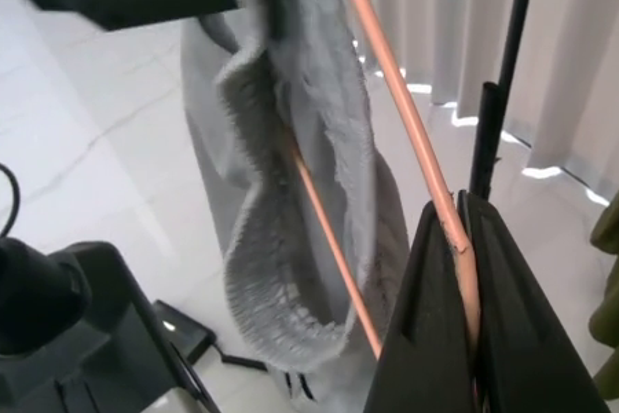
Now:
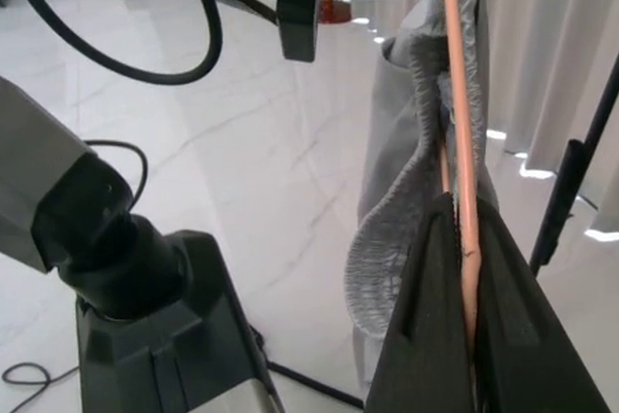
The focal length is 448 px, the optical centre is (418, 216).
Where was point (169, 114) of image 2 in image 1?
[68, 113]
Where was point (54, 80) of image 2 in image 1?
out of view
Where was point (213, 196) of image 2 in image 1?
[135, 194]
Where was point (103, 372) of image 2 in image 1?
out of view
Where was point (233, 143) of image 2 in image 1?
[146, 135]
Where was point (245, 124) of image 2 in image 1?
[156, 112]
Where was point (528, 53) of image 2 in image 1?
out of view
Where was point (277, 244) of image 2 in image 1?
[213, 234]
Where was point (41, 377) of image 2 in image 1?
out of view
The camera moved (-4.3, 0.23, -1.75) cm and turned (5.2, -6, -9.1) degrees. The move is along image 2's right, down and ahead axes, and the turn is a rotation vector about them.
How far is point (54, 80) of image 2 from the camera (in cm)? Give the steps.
Same point in image 1: out of view, so can't triangulate
Estimated depth ≈ 211.0 cm
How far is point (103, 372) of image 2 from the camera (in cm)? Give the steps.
Same point in image 1: out of view, so can't triangulate
Estimated depth ≈ 42.8 cm
